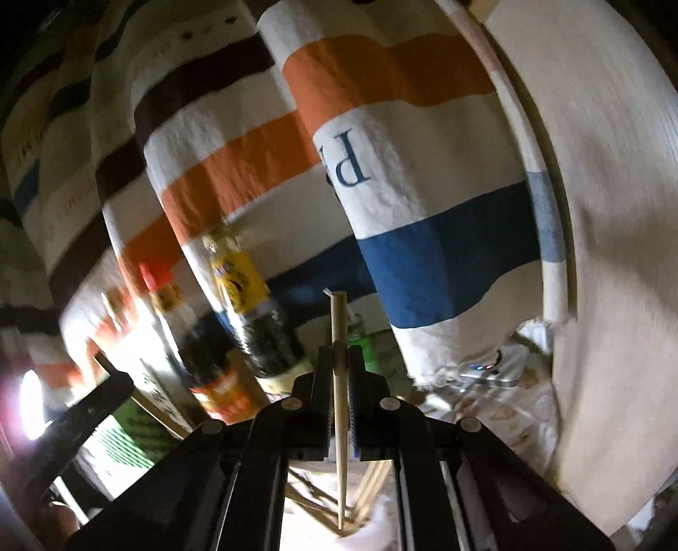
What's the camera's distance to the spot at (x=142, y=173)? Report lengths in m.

That's 0.233m.

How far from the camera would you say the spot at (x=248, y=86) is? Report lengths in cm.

It's 19.2cm away.

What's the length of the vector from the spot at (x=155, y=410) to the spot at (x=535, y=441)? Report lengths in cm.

~41.9cm

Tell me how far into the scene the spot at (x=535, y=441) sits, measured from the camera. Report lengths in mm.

About 229mm.

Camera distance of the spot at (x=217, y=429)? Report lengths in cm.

About 6.5cm from the camera.

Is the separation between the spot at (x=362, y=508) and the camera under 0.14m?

No.

